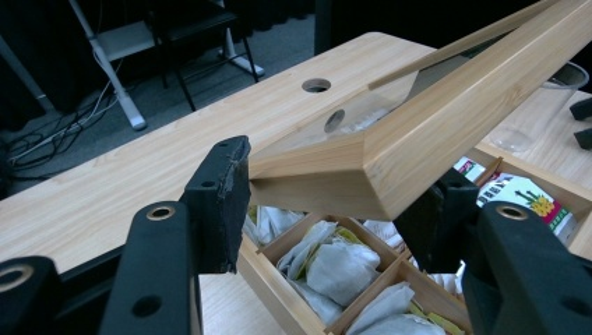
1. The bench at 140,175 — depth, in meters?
0.389 m
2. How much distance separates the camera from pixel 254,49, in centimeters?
221.2 cm
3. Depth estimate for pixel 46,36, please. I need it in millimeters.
1579 mm
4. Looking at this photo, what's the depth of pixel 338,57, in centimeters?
58.6 cm
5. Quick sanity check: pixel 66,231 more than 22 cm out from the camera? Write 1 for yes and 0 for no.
1
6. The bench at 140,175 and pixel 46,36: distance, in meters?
1.767 m
